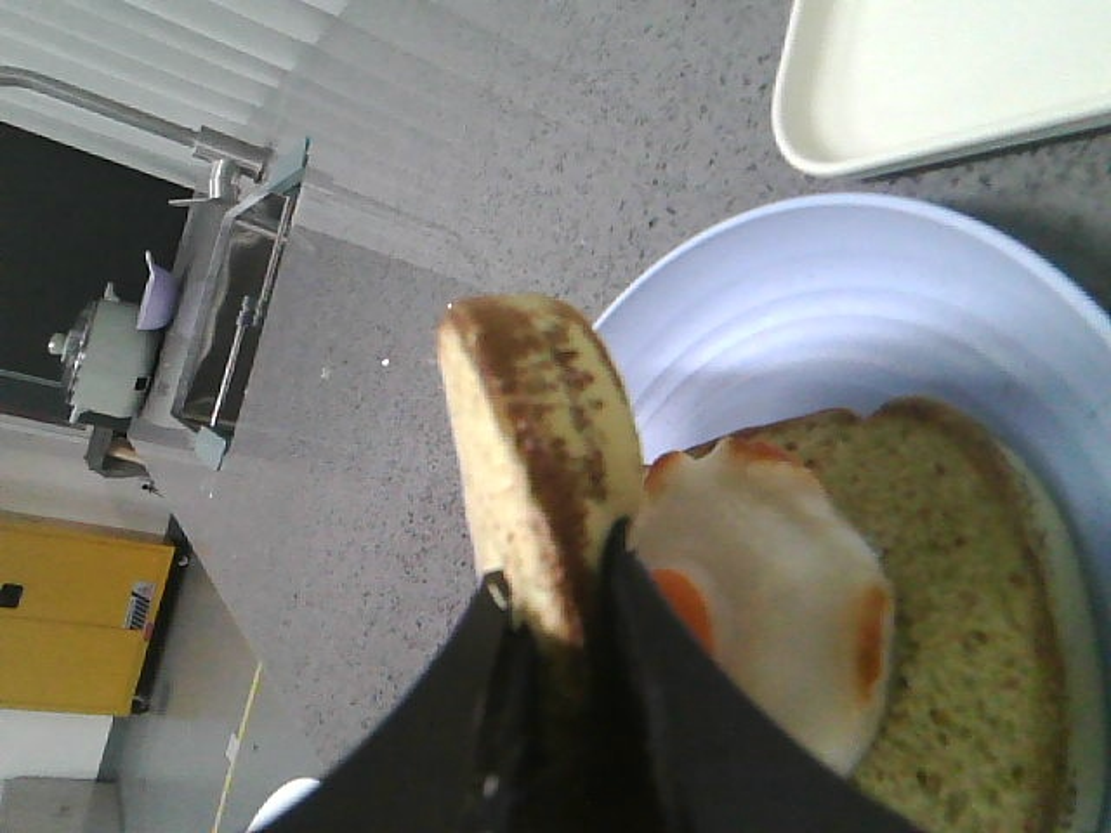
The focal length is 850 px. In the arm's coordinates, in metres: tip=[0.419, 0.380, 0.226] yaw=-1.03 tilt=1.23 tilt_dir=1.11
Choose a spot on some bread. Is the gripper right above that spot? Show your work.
Bread: pixel (966, 755)
Where the gripper would land: (936, 697)
Offset right in the image ≈ 0.001 m
Offset up in the image ≈ -0.010 m
Image right, in the arm's axes = (cos(yaw), sin(yaw)) = (cos(-1.03), sin(-1.03)) = (0.515, -0.857)
Image up, in the arm's axes = (-sin(yaw), cos(yaw)) = (0.857, 0.515)
Move = offset right × image right + offset up × image up = 0.001 × (0.515, -0.857) + (-0.010) × (0.857, 0.515) = (-0.008, -0.006) m
Target = tip + move = (0.419, 0.380) + (-0.008, -0.006) = (0.411, 0.374) m
Length of the move = √((-0.008)² + (-0.006)²) = 0.010 m
Lined up (within 0.02 m)? 0.010 < 0.02, so yes
